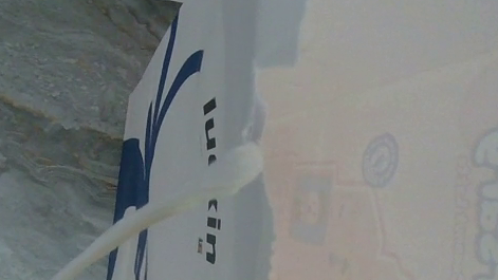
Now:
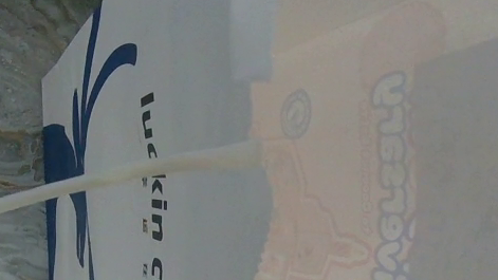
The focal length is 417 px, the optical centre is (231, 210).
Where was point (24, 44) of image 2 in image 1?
[137, 63]
